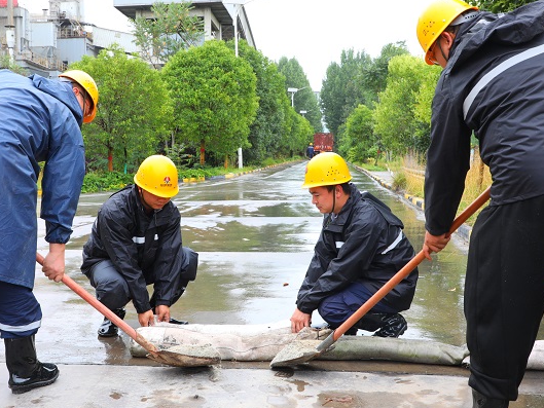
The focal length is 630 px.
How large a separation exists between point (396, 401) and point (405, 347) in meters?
0.52

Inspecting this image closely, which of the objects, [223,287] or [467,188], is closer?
[223,287]

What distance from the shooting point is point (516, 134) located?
7.29 ft

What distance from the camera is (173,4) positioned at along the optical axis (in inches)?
1583

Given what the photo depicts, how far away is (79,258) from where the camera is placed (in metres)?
6.91

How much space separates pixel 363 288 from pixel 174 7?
39.3m

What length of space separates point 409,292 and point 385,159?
113 ft

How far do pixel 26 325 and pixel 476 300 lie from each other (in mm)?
1995

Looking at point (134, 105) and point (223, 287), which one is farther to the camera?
point (134, 105)

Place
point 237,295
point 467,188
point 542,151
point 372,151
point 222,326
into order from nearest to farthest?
1. point 542,151
2. point 222,326
3. point 237,295
4. point 467,188
5. point 372,151

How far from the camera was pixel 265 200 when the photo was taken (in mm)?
14406

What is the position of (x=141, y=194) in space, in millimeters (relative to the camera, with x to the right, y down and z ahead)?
(-803, -57, 3844)

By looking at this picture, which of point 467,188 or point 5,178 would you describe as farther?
point 467,188

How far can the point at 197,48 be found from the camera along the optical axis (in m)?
28.4

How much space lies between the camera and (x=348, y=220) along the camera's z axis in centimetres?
352

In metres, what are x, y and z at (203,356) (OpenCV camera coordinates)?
(-0.35, 0.76, 3.14)

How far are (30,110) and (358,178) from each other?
80.3ft

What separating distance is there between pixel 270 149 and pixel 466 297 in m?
43.6

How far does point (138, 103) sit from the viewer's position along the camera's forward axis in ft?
67.6

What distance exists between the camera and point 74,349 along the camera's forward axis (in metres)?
3.64

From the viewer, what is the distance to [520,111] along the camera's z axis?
2.23 metres

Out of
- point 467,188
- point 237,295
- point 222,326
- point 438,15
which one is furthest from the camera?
point 467,188

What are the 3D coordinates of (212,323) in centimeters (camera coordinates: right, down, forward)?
(-41, 82, 433)
